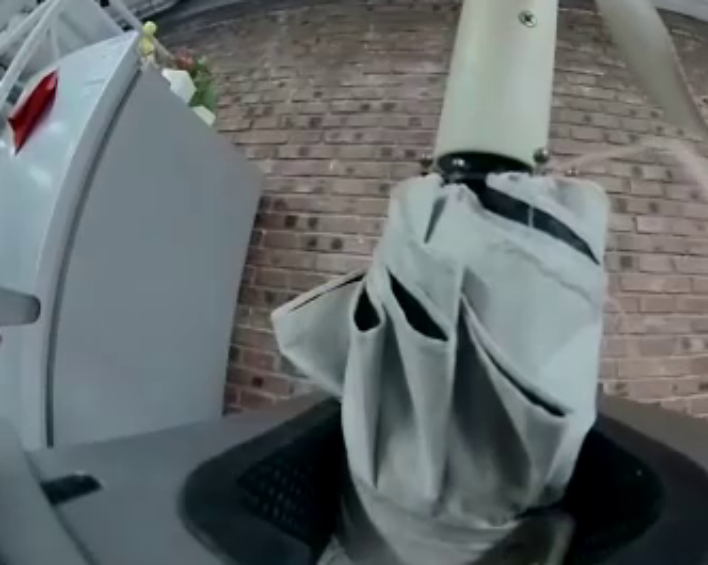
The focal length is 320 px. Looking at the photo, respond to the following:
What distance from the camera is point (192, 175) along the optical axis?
73.0 cm

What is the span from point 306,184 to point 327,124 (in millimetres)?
240

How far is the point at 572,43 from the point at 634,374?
1245 mm

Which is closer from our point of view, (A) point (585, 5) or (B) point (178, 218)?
(B) point (178, 218)

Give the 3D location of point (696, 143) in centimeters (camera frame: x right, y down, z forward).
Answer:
(118.1, -46.6, 66.1)

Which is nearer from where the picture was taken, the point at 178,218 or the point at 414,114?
the point at 178,218

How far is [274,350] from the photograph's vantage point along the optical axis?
39.21 inches

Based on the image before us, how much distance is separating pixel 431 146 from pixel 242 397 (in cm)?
98.0

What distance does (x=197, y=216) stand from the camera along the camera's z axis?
773mm

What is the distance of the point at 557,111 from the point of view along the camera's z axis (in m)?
0.841

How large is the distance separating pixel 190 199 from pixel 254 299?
393 millimetres

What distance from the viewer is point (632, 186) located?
28.86 inches

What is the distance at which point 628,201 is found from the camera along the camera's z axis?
733 millimetres

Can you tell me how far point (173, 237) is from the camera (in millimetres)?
711

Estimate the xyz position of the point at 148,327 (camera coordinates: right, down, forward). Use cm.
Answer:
(-43.4, 10.0, 67.1)

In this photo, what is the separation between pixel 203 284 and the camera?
0.832m

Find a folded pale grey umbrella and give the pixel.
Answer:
(474, 344)

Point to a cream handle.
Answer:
(495,54)
